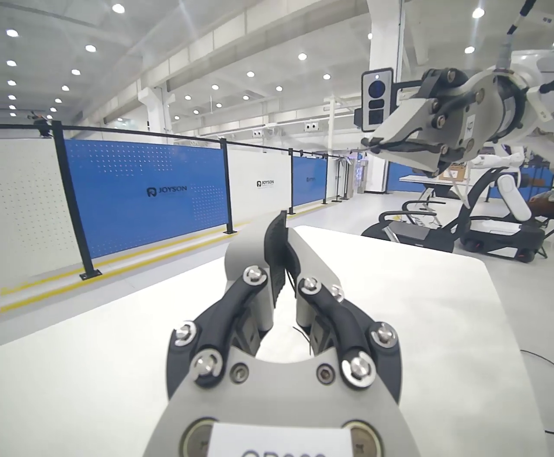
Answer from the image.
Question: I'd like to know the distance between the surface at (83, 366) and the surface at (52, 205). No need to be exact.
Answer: 6 feet

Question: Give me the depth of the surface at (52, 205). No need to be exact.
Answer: 5 feet

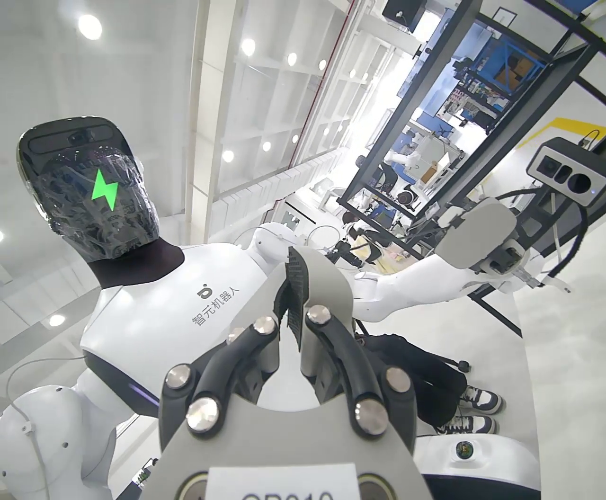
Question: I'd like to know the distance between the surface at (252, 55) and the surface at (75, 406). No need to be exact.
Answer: 12 feet

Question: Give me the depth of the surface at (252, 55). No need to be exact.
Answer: 9 feet

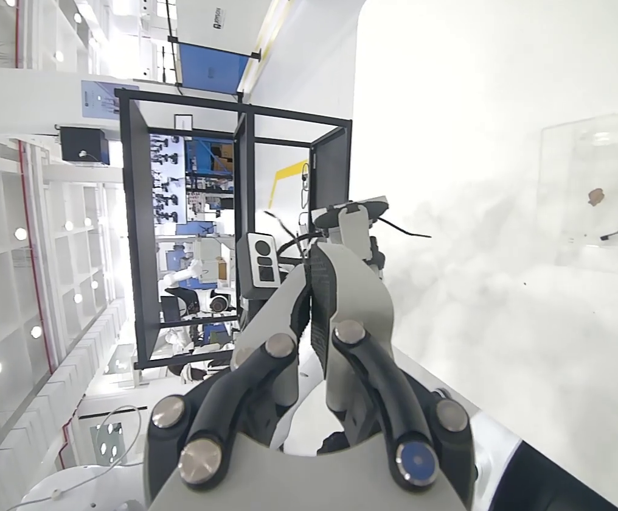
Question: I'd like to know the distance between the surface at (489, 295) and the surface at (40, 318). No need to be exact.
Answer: 17 feet

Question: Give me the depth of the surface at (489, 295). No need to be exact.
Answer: 1 foot

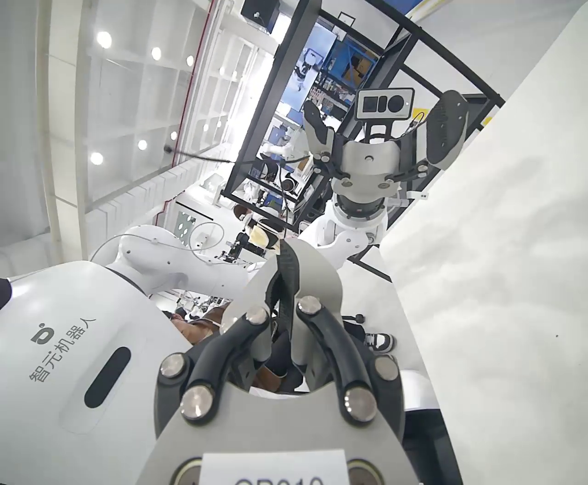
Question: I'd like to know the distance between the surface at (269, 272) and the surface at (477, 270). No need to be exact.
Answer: 1 foot

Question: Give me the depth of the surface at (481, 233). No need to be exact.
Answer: 1 foot

